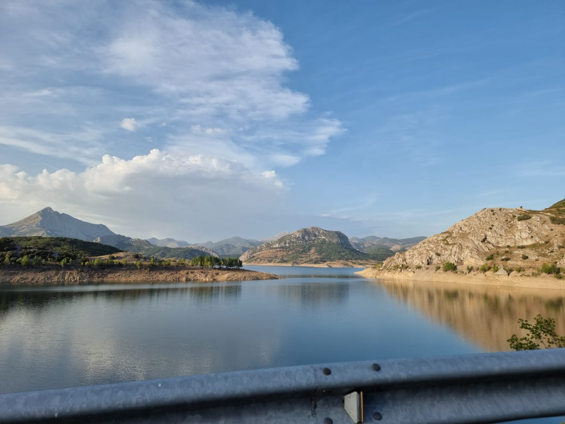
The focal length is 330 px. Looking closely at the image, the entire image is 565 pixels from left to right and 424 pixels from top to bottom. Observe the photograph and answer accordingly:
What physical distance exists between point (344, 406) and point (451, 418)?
0.89m

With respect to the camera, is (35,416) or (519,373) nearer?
(35,416)

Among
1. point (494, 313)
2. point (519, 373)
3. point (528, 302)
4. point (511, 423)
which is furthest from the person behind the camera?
point (528, 302)

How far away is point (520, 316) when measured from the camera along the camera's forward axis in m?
51.3

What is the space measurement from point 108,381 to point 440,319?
47646 mm

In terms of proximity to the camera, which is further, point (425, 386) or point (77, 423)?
point (425, 386)

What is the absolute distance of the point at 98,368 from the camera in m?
25.4

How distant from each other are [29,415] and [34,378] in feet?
94.6

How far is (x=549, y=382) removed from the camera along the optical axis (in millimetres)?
2732

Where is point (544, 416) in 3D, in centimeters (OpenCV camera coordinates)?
(214, 166, 265)

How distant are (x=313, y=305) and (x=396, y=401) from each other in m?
68.0

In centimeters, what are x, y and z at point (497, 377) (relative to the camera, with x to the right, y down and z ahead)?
(175, 134, 264)

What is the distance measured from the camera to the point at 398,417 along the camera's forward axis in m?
2.49

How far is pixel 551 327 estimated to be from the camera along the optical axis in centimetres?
1727

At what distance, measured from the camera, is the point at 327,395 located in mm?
2408

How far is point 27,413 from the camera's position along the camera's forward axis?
2014 mm

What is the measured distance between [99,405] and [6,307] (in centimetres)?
6986

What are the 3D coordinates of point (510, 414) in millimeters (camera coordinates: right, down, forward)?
(1868, 1663, 2668)

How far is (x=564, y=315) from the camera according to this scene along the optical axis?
5150 cm

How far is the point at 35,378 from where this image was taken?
76.8 feet

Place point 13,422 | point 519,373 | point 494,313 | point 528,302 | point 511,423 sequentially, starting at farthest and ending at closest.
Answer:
1. point 528,302
2. point 494,313
3. point 511,423
4. point 519,373
5. point 13,422

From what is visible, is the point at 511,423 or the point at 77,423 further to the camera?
the point at 511,423

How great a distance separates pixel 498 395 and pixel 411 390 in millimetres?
775
